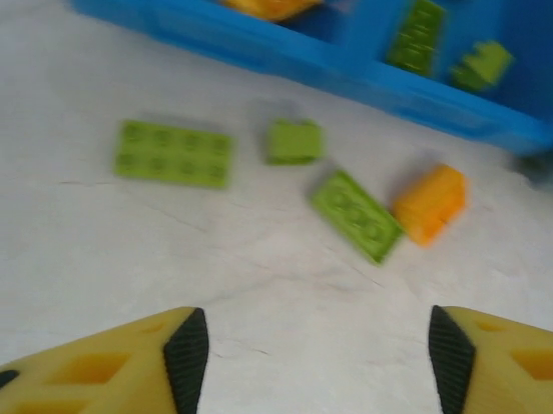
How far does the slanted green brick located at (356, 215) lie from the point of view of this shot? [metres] Approximately 0.260 metres.
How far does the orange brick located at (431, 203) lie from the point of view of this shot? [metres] Approximately 0.252 metres.
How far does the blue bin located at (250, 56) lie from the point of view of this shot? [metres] Approximately 0.227 metres.
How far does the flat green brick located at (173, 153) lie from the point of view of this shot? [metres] Approximately 0.223 metres.
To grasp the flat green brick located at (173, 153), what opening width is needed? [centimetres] Approximately 3.2 centimetres.
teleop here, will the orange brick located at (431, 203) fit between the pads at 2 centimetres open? No.
